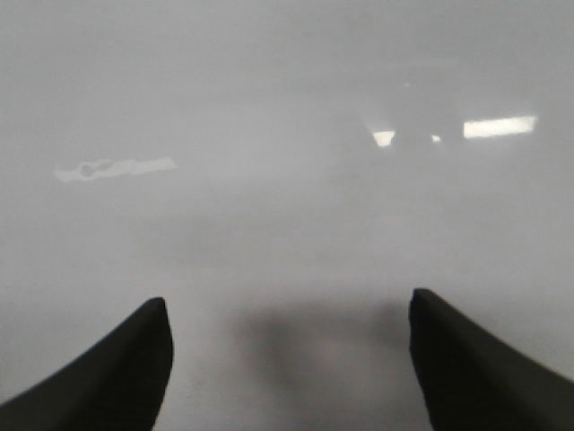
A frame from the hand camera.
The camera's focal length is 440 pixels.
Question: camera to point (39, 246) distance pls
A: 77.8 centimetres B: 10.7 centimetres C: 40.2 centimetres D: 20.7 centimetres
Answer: D

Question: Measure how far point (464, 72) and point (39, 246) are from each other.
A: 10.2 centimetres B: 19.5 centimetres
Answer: B

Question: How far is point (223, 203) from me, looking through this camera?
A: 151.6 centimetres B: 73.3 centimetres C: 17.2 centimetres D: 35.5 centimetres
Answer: C

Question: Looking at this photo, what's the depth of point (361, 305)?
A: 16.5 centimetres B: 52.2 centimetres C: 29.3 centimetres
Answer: A

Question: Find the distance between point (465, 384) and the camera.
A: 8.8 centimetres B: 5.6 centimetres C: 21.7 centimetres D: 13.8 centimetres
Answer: A

